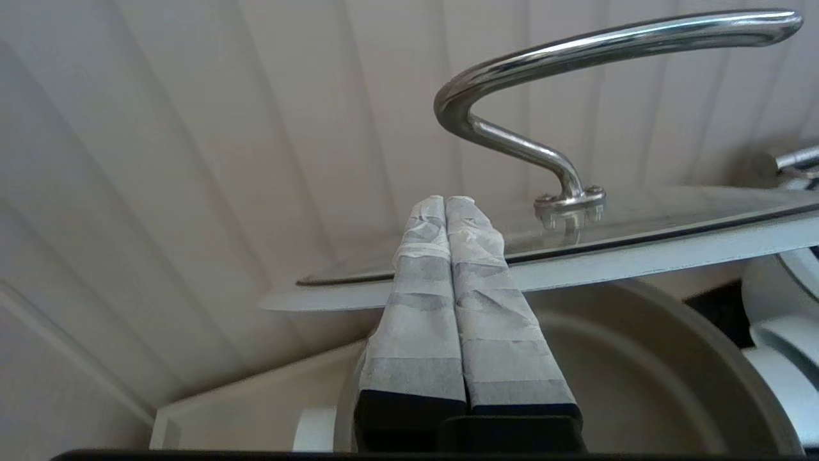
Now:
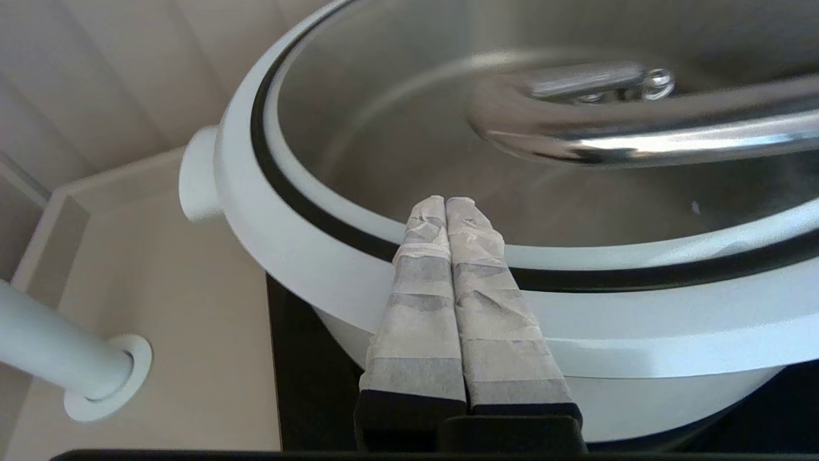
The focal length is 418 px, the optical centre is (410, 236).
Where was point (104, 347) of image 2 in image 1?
out of view
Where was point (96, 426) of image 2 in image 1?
out of view
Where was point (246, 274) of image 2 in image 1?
out of view
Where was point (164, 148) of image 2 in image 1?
[247, 373]
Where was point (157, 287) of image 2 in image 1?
out of view
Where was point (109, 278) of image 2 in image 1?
out of view
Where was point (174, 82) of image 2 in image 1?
[262, 337]
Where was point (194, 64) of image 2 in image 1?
[279, 325]
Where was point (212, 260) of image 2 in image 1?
out of view
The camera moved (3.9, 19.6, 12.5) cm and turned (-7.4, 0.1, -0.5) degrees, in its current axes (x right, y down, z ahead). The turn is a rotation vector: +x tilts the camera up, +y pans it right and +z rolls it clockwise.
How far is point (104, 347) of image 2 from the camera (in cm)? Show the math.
In image 1: out of view, so can't triangulate
Depth ≈ 26.1 cm
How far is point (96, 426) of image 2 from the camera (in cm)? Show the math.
In image 1: out of view, so can't triangulate
Depth ≈ 24.8 cm
